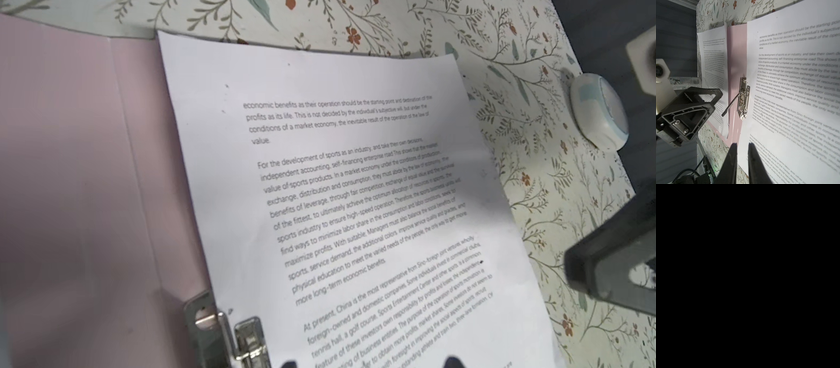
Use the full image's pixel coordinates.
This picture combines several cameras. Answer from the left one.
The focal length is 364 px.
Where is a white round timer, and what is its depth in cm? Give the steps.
Location: (599, 118)
Opposite edges: (582, 74), (614, 151)
Size in the image = √((614 − 582)² + (151 − 74)²) = 83 px
True size ≈ 10.9 cm
Depth = focal length × true size ÷ size in the image = 364 × 10.9 ÷ 83 = 47.8 cm
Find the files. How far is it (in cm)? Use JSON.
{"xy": [355, 212], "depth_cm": 19.7}
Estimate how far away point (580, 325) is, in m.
0.334
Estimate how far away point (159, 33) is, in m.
0.156
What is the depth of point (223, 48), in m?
0.175
